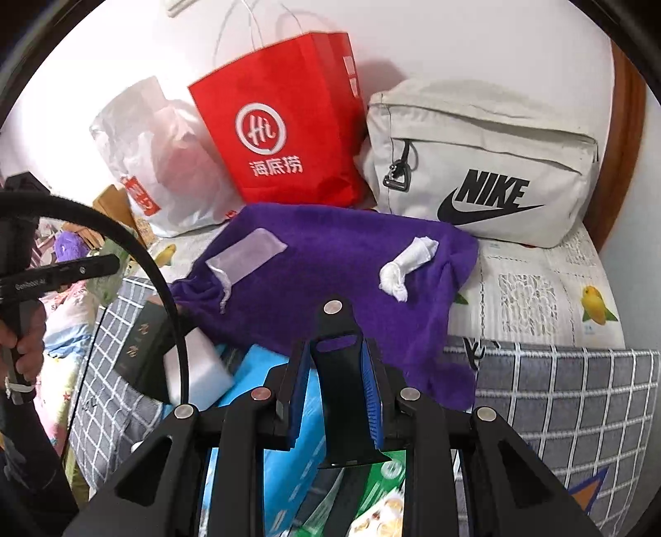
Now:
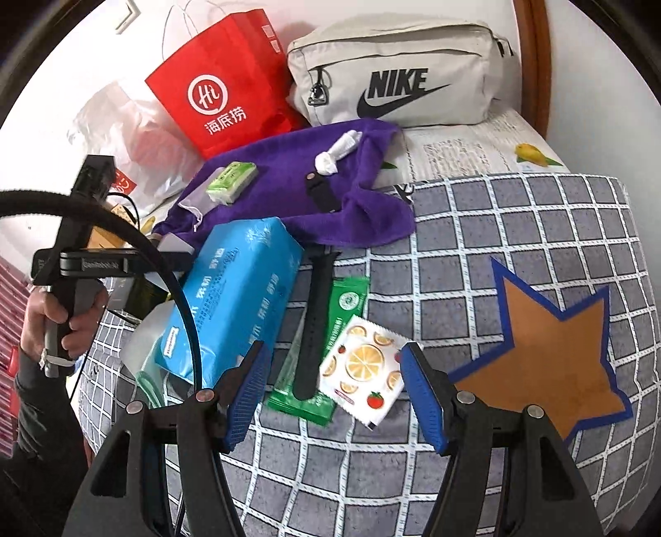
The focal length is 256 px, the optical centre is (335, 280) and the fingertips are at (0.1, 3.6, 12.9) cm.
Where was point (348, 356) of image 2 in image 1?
[382, 523]
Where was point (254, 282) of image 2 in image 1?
[295, 468]
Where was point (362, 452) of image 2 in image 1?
out of view
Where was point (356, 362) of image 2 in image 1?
[388, 529]
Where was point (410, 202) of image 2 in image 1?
[476, 369]
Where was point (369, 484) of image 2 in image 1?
out of view
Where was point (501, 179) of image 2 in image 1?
[567, 357]
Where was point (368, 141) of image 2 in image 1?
[448, 269]
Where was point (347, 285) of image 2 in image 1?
[392, 456]
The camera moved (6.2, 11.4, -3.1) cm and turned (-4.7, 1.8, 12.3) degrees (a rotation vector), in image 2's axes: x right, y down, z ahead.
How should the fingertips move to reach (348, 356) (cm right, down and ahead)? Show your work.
Same point in image 1: (382, 523)
Lens distortion: too large to triangulate
Depth ≈ 17.6 cm
Right of the camera = (x − centre x) × depth / focal length = (348 − 335) × 17.6 / 256 = 0.9 cm
Down from the camera = (y − centre y) × depth / focal length = (356 − 280) × 17.6 / 256 = 5.2 cm
From the fingertips = (right, down, depth) − fingertips = (0.9, 5.2, 17.6) − (0.1, 3.6, 12.9) = (0.8, 1.6, 4.7) cm
Between the fingers? no
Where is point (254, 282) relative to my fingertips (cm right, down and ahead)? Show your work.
Same point in image 1: (295, 468)
Lens distortion: too large to triangulate
Depth ≈ 19.2 cm
Right of the camera ≈ -6.3 cm
Down from the camera ≈ 0.1 cm
From the fingertips = (right, down, depth) − fingertips = (-6.3, 0.1, 19.2) − (0.1, 3.6, 12.9) = (-6.4, -3.5, 6.3) cm
Between the fingers? no
